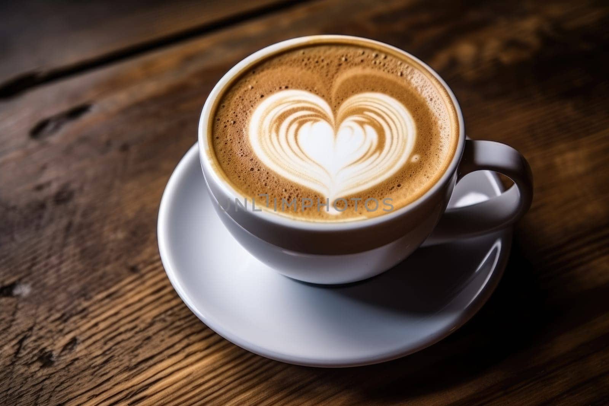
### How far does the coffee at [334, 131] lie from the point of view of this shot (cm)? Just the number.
30.2

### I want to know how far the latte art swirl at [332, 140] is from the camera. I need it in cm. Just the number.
29.9

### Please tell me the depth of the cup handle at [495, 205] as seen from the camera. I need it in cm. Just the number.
30.7

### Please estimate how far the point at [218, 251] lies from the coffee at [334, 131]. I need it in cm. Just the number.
7.1

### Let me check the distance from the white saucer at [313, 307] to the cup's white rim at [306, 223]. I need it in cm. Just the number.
4.9

